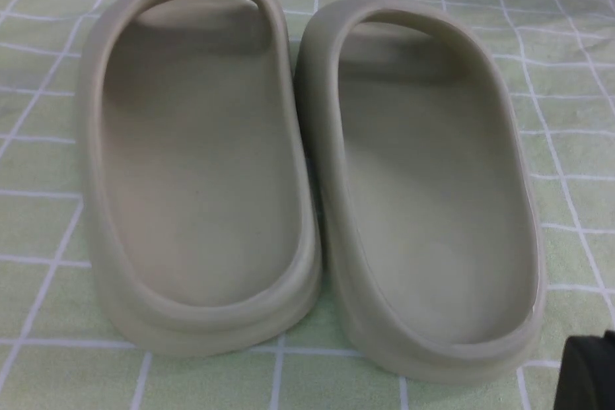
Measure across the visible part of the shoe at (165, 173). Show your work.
True size ≈ 8.5 cm
Endpoints: (83, 186), (302, 152)
Size in pixels = √((302 - 83)² + (186 - 152)²) = 222 px
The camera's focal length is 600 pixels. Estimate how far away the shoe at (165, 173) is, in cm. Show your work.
Depth = focal length · true size / size in pixels = 600 · 8.5 / 222 = 23.0 cm
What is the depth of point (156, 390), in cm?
21.4
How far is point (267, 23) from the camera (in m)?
0.28
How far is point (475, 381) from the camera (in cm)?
22.0
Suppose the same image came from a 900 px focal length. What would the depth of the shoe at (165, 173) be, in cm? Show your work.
Depth = focal length · true size / size in pixels = 900 · 8.5 / 222 = 34.5 cm
